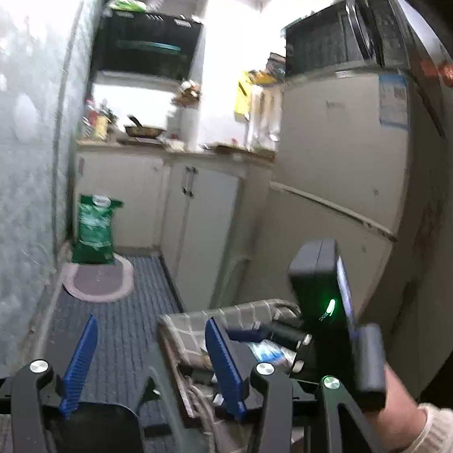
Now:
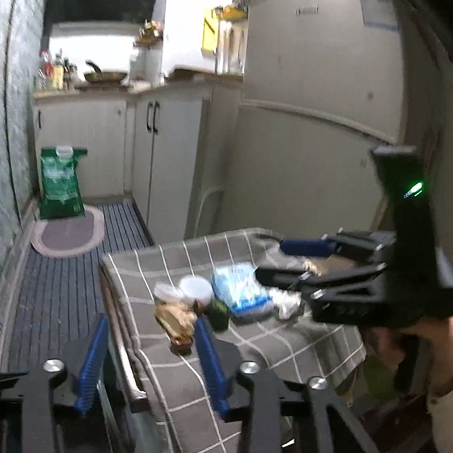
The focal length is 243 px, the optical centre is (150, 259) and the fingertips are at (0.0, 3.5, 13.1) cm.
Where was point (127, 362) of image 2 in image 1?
[185, 393]
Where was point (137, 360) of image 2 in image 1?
[191, 392]
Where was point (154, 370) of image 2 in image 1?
[204, 398]
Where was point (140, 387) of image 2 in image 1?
[194, 409]
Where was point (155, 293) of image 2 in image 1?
[202, 346]
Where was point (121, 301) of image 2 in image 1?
[179, 351]
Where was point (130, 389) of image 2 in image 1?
[187, 411]
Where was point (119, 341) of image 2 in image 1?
[178, 379]
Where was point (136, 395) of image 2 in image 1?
[192, 415]
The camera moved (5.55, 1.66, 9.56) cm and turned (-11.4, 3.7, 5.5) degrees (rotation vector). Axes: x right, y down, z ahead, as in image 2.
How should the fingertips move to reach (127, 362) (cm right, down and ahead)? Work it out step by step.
In image 1: (185, 393)
Lens distortion: too large to triangulate
Depth ≈ 18.8 cm
Right of the camera ≈ -1.9 cm
Down from the camera ≈ 8.5 cm
Offset = (right, down, depth) − fingertips = (-1.9, 8.5, 18.8) − (0.0, 3.5, 13.1) = (-1.9, 5.0, 5.7) cm
Between the fingers? no
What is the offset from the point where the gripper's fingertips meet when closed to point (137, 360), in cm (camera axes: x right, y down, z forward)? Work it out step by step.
In image 1: (191, 392)
Lens distortion: too large to triangulate
Depth ≈ 19.0 cm
Right of the camera ≈ -1.1 cm
Down from the camera ≈ 8.5 cm
Offset = (right, down, depth) − fingertips = (-1.1, 8.5, 19.0) − (0.0, 3.5, 13.1) = (-1.1, 5.0, 5.9) cm
Between the fingers? no
